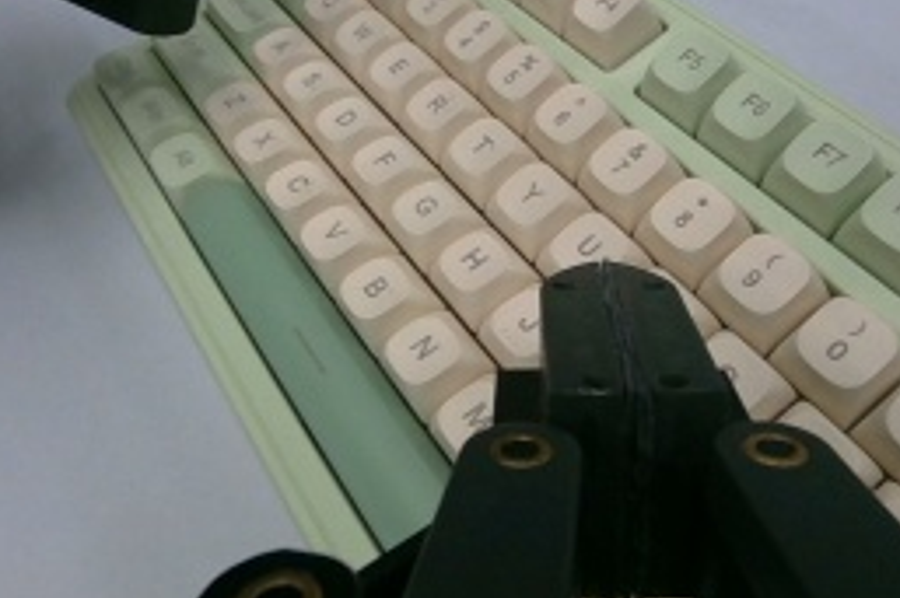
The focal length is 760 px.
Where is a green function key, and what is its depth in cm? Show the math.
Pixel: (800, 148)
Opposite edges: (792, 207), (863, 135)
Span in pixels = sqrt((863 - 792)^2 + (207 - 135)^2) = 101 px
True span ≈ 1.9 cm
Depth = focal length * true span / span in pixels = 760 * 1.9 / 101 = 14.3 cm
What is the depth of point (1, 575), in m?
0.17
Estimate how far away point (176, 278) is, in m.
0.18
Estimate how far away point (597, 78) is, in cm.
18.2
